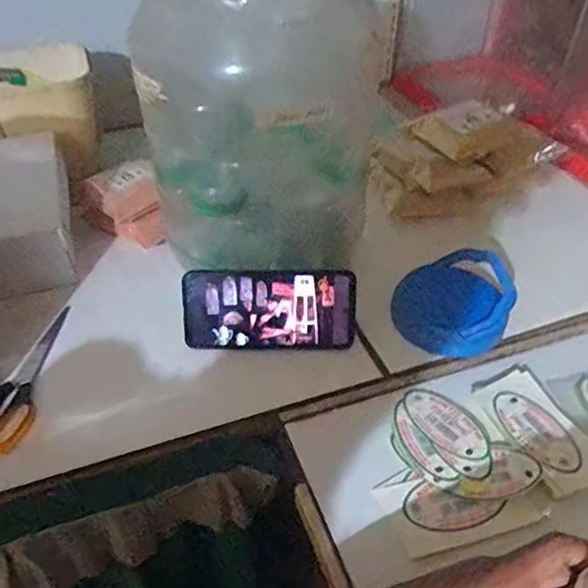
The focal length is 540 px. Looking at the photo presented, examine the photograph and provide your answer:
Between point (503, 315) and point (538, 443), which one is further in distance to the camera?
point (503, 315)

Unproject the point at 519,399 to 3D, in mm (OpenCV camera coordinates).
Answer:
(202, 95, 490)

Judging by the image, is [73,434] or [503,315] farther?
[503,315]

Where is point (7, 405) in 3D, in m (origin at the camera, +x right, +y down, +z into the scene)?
(-0.256, 0.100, 0.470)

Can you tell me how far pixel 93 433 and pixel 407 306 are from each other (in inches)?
13.07

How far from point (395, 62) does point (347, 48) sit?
571 millimetres

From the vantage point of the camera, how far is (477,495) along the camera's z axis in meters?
0.425

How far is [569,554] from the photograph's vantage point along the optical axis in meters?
0.318

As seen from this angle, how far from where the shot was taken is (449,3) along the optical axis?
36.83 inches

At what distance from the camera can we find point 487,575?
1.037 ft

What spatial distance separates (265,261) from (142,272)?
0.639 ft

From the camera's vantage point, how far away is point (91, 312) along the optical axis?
67.5 cm

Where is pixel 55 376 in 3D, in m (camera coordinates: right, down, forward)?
(-0.223, 0.077, 0.495)

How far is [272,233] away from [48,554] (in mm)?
351

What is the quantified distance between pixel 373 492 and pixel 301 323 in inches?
6.64

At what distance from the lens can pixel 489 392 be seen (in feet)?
1.628

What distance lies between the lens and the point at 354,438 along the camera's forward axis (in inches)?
18.40

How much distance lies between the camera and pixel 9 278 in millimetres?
560

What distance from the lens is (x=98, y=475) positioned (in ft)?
1.455

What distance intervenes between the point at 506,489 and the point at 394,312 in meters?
0.206
